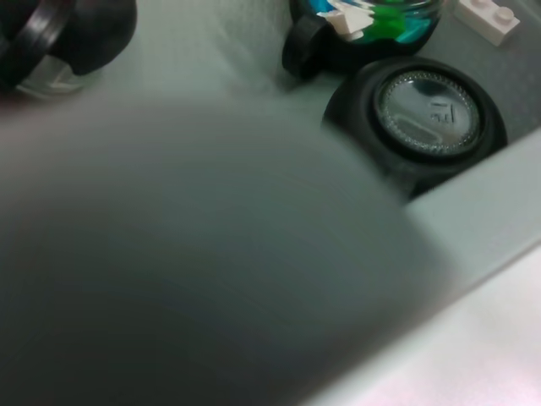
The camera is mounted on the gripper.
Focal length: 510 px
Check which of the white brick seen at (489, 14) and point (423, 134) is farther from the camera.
white brick seen at (489, 14)

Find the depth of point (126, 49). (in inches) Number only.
10.0

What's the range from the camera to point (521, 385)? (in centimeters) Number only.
19.7

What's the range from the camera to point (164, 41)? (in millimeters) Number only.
258

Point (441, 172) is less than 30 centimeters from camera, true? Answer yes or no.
yes

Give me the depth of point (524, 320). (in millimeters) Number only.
209

